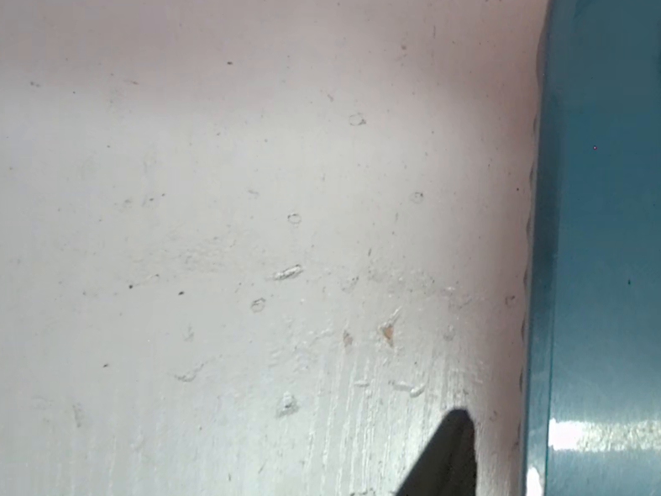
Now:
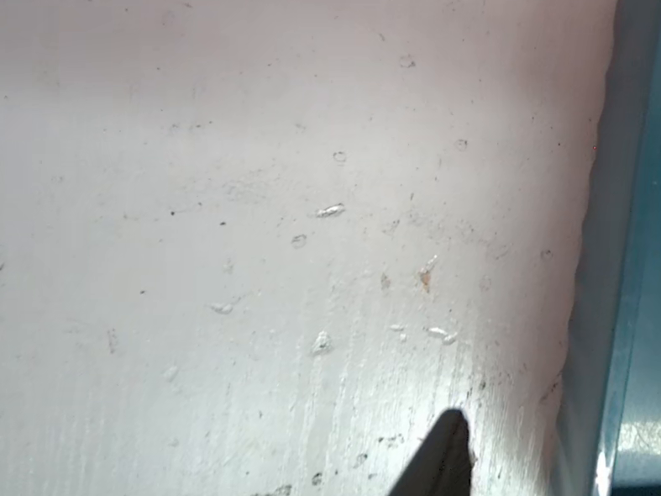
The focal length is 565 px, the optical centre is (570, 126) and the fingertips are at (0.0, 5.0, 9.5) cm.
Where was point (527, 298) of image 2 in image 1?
[492, 346]
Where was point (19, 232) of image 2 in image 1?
out of view
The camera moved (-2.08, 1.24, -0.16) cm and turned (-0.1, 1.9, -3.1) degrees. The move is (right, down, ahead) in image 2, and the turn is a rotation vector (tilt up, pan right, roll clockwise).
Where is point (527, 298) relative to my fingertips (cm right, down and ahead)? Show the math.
Match in image 1: (492, 346)
Lens distortion: small
With the camera's turn undone = (492, 346) rotated by (0.1, -1.9, 3.1) degrees = (461, 341)
Parallax in x = 461 - 527 = -66 px
Pixels from centre = 461 - 570 = -109 px
Depth = (focal length * move right - pixels from centre * move ahead) / parallax = (565 * (-2.08) - (-109) * (-0.16)) / (-66) = (-1175.2 - 17.44) / (-66) = -1192.64 / (-66) = 18.1 cm
Right of the camera ≈ -1.4 cm
Down from the camera ≈ 5.2 cm
From the fingertips = (right, down, depth) - fingertips = (-1.4, 5.2, 18.1) - (0.0, 5.0, 9.5) = (-1.4, 0.2, 8.6) cm
Between the fingers? no
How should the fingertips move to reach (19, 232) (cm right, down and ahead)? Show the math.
Match in image 1: out of view, so can't triangulate
Estimated depth ≈ 14.3 cm
Right of the camera ≈ -14.0 cm
Down from the camera ≈ 2.5 cm
From the fingertips = (right, down, depth) - fingertips = (-14.0, 2.5, 14.3) - (0.0, 5.0, 9.5) = (-14.0, -2.5, 4.8) cm
Between the fingers? no
